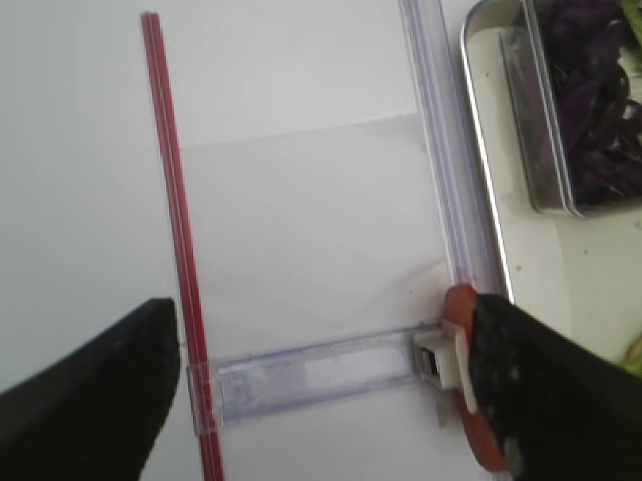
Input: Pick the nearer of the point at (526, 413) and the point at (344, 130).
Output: point at (526, 413)
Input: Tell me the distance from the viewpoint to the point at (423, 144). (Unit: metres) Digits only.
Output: 0.312
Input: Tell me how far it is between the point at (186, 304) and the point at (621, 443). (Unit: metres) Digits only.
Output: 0.258
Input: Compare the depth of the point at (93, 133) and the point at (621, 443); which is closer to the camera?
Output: point at (621, 443)
